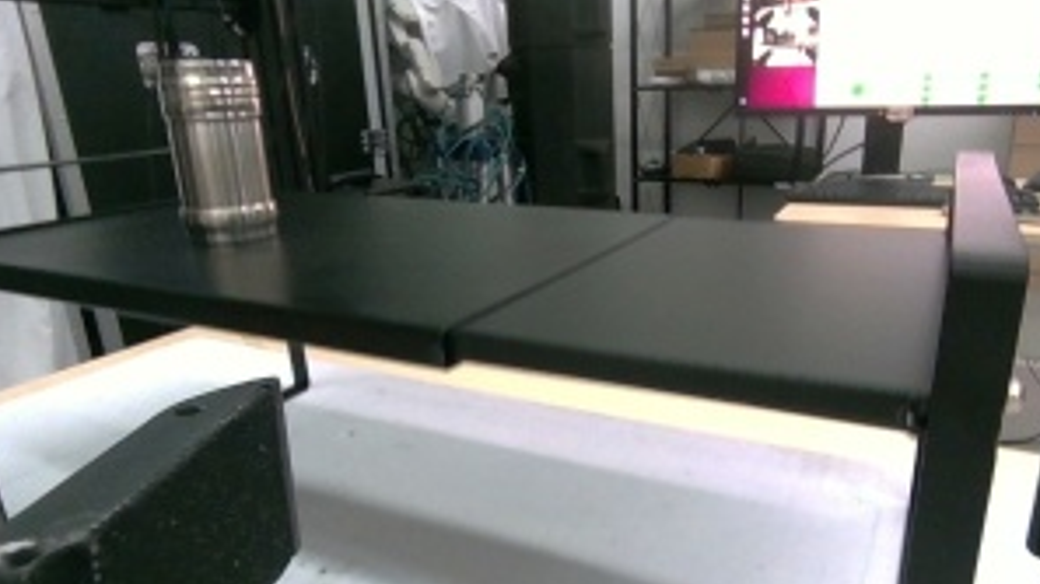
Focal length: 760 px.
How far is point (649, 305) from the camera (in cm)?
24.5
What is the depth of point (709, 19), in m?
3.049
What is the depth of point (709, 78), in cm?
293.5
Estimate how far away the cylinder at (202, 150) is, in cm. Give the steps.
Physical span ≈ 3.7 cm
Edge pixels: (172, 155), (259, 142)
Span in pixels = √((259 - 172)² + (155 - 142)²) = 88 px
Distance from the camera = focal length · physical span / span in pixels = 760 · 3.7 / 88 = 32.0 cm
